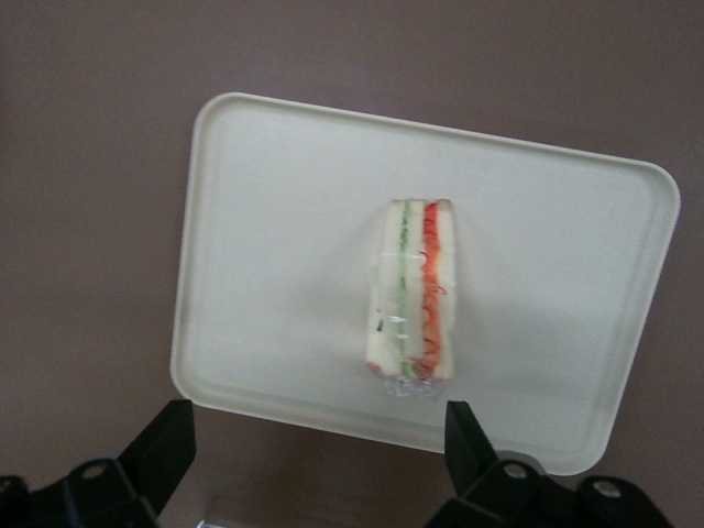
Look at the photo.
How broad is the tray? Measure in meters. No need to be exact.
0.27 m
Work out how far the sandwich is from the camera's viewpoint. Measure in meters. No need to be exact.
0.31 m
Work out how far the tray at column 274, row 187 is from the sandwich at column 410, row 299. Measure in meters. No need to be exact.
0.14 m
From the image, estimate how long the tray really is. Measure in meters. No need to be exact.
0.39 m
